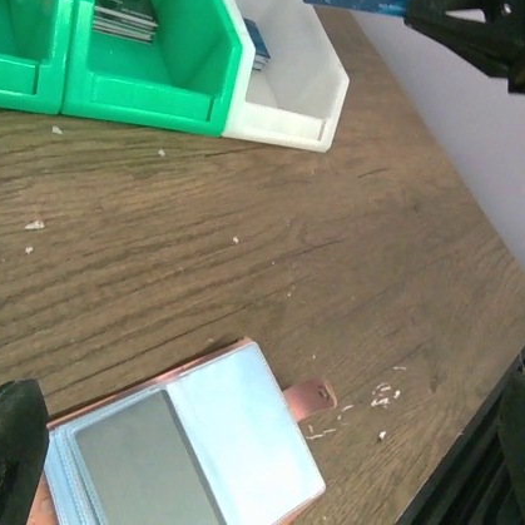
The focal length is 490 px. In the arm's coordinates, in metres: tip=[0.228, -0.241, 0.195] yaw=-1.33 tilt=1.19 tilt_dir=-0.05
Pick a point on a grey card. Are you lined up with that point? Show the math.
Grey card: at (135, 464)
Spot straight below the gripper: (29, 518)
Offset right in the picture: about 0.040 m
Offset up in the picture: about 0.024 m
Picture right, in the arm's axes = (cos(yaw), sin(yaw)) = (cos(-1.33), sin(-1.33)) = (0.238, -0.971)
Picture up, in the arm's axes = (-sin(yaw), cos(yaw)) = (0.971, 0.238)
Move = offset right * picture right + offset up * picture up = 0.040 * (0.238, -0.971) + 0.024 * (0.971, 0.238) = (0.033, -0.033) m
New position = tip + move = (0.228, -0.241) + (0.033, -0.033) = (0.261, -0.274) m
Length of the move = sqrt(0.033^2 + (-0.033)^2) = 0.047 m
Lined up (within 0.02 m)? 0.047 >= 0.02, so no
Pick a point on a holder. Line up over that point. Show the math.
Holder: at (242, 419)
Spot straight below the gripper: (29, 518)
Offset right in the picture: about 0.097 m
Offset up in the picture: about 0.054 m
Picture right, in the arm's axes = (cos(yaw), sin(yaw)) = (cos(-1.33), sin(-1.33)) = (0.238, -0.971)
Picture up, in the arm's axes = (-sin(yaw), cos(yaw)) = (0.971, 0.238)
Move = offset right * picture right + offset up * picture up = 0.097 * (0.238, -0.971) + 0.054 * (0.971, 0.238) = (0.076, -0.081) m
New position = tip + move = (0.228, -0.241) + (0.076, -0.081) = (0.304, -0.322) m
Length of the move = sqrt(0.076^2 + (-0.081)^2) = 0.111 m
Already lined up (within 0.02 m)? 0.111 >= 0.02, so no
